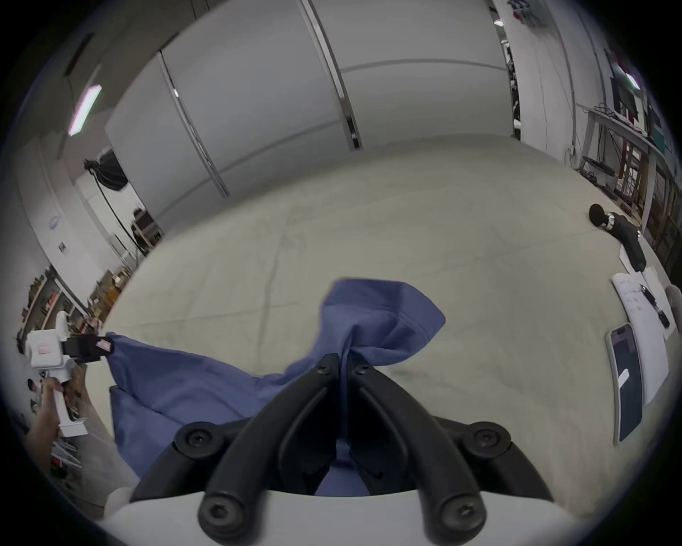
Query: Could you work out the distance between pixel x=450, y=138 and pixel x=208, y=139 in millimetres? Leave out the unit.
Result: 1456
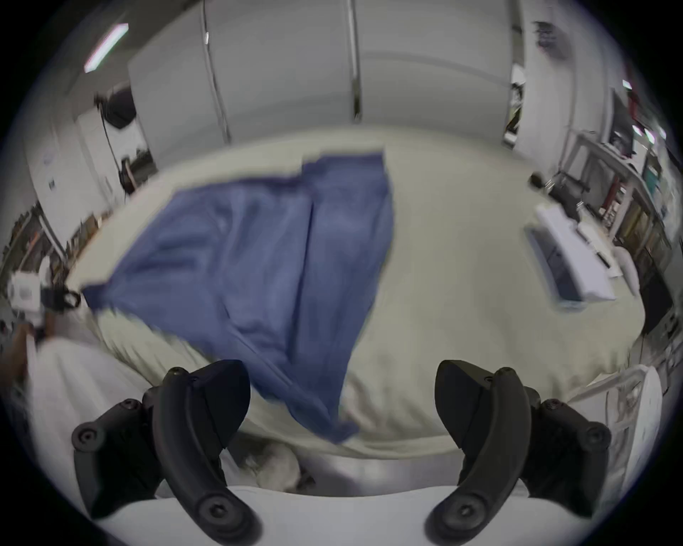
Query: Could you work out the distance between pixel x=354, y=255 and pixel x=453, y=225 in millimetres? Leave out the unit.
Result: 151
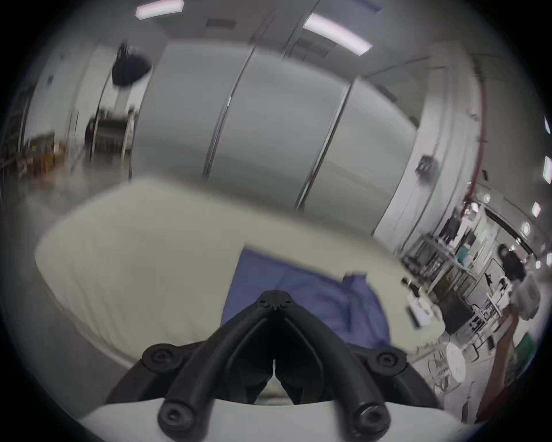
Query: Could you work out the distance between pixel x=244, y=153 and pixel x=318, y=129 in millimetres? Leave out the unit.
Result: 752
